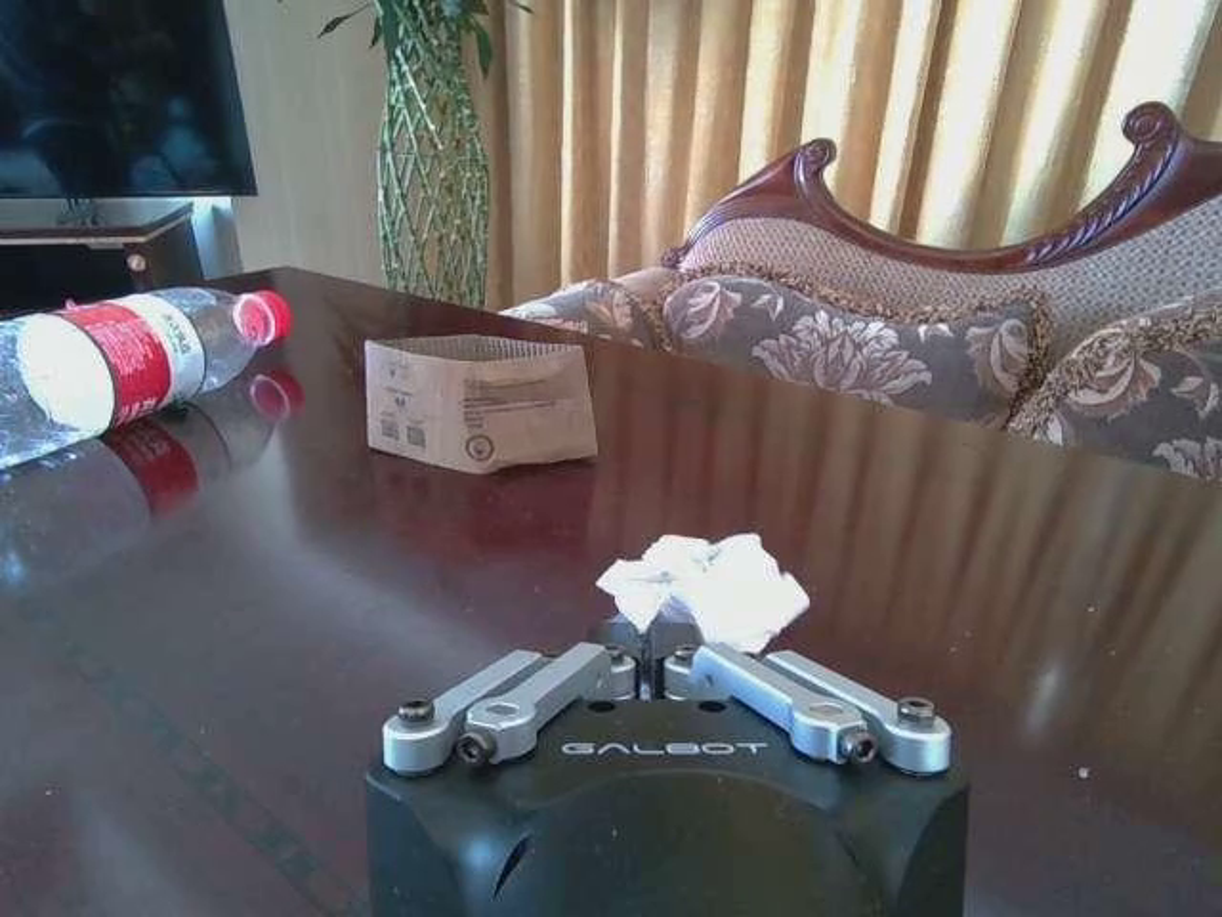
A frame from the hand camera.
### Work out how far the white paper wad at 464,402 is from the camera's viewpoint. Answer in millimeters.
331 millimeters

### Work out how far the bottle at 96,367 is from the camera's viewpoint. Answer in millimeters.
355 millimeters

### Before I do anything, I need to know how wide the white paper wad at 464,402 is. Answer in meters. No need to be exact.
0.06 meters

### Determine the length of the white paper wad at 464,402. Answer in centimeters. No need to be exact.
11 centimeters

